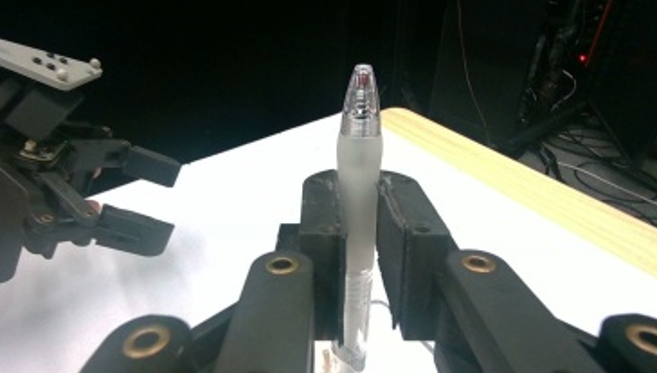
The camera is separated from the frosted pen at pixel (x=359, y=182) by 0.096 meters.
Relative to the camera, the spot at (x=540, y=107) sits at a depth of 1.580 meters.
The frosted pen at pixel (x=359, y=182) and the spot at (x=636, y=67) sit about 1.693 meters from each other.
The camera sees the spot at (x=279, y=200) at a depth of 0.406 meters.
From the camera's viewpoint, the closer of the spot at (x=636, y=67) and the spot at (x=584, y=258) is the spot at (x=584, y=258).
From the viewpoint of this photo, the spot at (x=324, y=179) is 0.103 meters away.
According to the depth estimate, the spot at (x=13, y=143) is 0.231 meters from the camera.
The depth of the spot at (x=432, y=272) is 0.076 meters.
